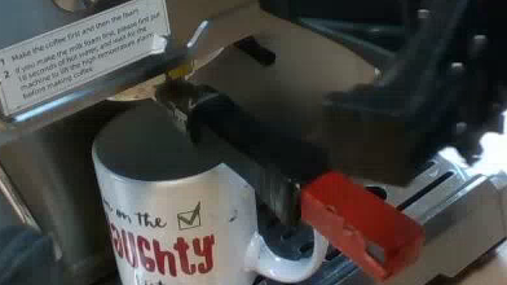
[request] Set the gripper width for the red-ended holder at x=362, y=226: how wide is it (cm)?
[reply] It measures about 2.5 centimeters.
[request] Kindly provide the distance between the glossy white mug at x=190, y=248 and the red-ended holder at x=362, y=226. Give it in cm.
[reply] About 15.1 centimeters apart.
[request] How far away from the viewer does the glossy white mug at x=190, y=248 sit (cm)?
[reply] I'd say 41.1 centimeters.
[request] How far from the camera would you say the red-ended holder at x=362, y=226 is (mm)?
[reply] 286 millimeters from the camera.
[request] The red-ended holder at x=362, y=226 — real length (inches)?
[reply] It's about 1.9 inches long.
